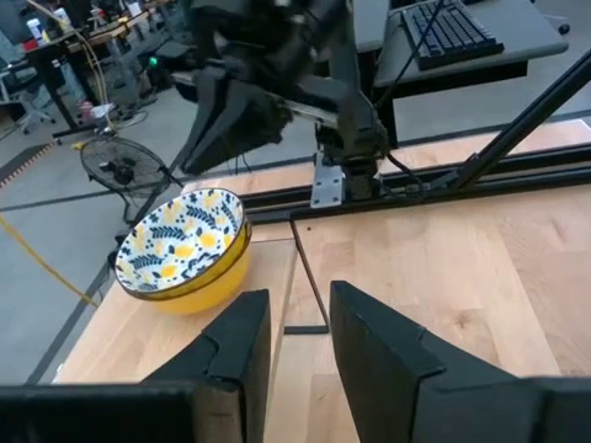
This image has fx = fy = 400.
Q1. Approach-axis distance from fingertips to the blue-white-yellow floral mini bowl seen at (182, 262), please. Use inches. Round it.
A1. The axial distance from the jaws to the blue-white-yellow floral mini bowl seen at (182, 262) is 9 in.

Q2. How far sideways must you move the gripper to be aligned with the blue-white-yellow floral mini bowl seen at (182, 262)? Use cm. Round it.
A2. To line the gripper up with the blue-white-yellow floral mini bowl seen at (182, 262), it needs to move 8 cm left.

